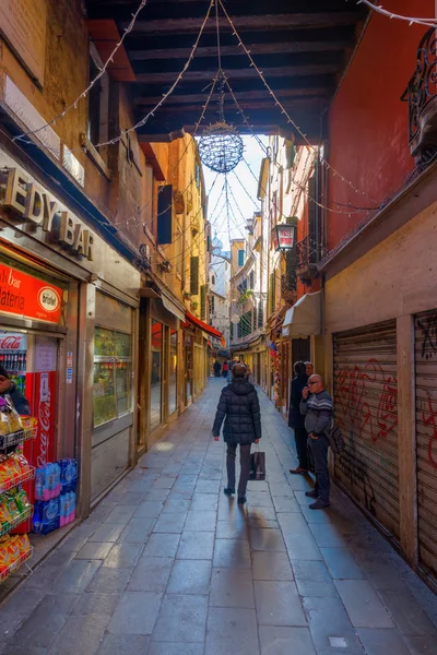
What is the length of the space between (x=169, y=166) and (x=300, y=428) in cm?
986

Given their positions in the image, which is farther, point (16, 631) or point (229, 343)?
point (229, 343)

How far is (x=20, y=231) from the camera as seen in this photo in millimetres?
3994

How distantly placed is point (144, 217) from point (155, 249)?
1.23m

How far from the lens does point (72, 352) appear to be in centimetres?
554

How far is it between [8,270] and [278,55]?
6.34 m

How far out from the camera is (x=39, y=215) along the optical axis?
4.15m

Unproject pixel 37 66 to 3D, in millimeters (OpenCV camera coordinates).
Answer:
(-1923, -2782, 4641)

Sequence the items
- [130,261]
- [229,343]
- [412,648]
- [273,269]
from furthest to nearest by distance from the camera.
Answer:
[229,343]
[273,269]
[130,261]
[412,648]

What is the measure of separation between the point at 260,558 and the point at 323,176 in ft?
24.0

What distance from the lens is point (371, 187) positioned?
5.95 metres

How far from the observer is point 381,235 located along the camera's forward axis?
5.21 m

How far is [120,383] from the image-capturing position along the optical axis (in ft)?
25.5

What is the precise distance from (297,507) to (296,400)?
81.7 inches

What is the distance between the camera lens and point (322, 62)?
25.2ft

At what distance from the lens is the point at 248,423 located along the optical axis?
6.31 m

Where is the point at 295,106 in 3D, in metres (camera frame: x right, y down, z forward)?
(1.57, -4.52, 8.91)

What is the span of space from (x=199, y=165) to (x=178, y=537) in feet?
65.1

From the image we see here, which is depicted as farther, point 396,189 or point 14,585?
point 396,189

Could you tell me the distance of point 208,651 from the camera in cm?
301

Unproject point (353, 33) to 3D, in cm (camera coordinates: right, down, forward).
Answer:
(216, -470, 697)

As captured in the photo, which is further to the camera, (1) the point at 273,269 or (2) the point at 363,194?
(1) the point at 273,269

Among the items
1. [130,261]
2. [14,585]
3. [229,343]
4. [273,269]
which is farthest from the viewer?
[229,343]
